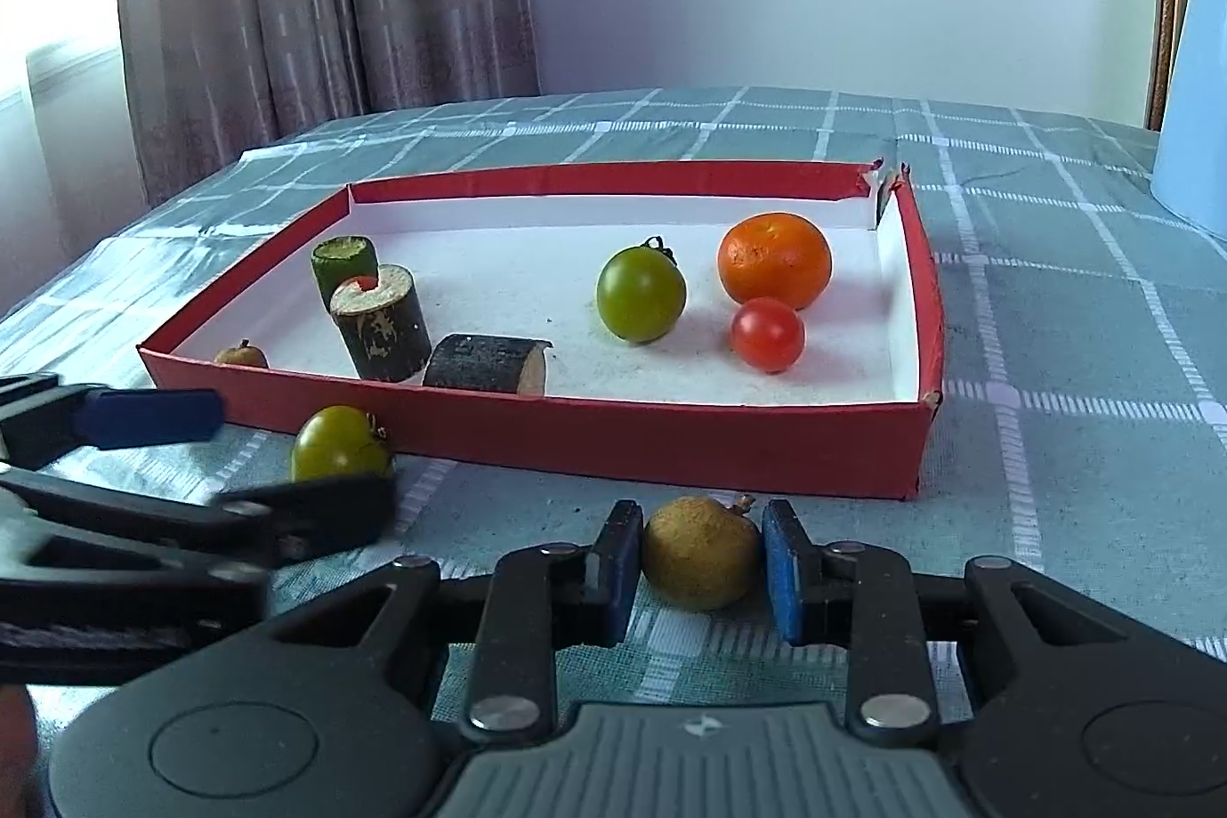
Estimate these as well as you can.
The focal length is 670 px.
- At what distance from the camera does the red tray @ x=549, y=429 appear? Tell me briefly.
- From the lens, the red tray @ x=549, y=429 is about 18.2 centimetres away.
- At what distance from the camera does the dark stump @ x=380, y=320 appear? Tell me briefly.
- From the lens, the dark stump @ x=380, y=320 is about 22.5 centimetres away.
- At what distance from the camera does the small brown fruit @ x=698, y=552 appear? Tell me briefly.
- From the lens, the small brown fruit @ x=698, y=552 is about 12.7 centimetres away.
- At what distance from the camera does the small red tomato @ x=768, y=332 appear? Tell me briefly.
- From the lens, the small red tomato @ x=768, y=332 is about 22.6 centimetres away.
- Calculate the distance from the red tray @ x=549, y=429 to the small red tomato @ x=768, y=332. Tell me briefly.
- The estimated distance from the small red tomato @ x=768, y=332 to the red tray @ x=549, y=429 is 8.4 centimetres.
